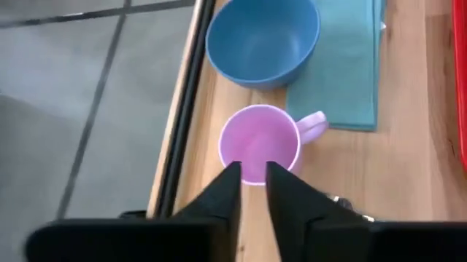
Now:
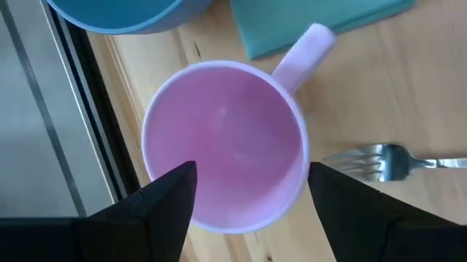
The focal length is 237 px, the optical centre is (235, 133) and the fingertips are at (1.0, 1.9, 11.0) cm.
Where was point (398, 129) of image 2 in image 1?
[350, 192]
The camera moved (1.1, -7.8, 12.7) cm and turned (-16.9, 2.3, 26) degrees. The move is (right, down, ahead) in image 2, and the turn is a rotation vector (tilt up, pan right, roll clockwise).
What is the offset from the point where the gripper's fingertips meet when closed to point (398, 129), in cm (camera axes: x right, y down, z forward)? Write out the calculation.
Same point in image 1: (350, 192)
Lens distortion: small
Without the rotation = (350, 192) rotated by (16.9, -2.3, -26) degrees = (337, 70)
Parallax in x = 337 - 398 = -61 px
Pixels from centre = 337 - 235 = 102 px
Depth = (focal length * move right - pixels from centre * move ahead) / parallax = (237 * 1.1 - 102 * 12.7) / (-61) = (260.7 - 1295.4) / (-61) = -1034.7 / (-61) = 17.0 cm
Right of the camera = (x - centre x) * depth / focal length = (398 - 235) * 17.0 / 237 = 11.7 cm
Down from the camera = (y - centre y) * depth / focal length = (129 - 133) * 17.0 / 237 = -0.3 cm
From the fingertips = (right, down, depth) - fingertips = (11.7, -0.3, 17.0) - (1.0, 1.9, 11.0) = (10.7, -2.2, 6.0) cm
Between the fingers? no
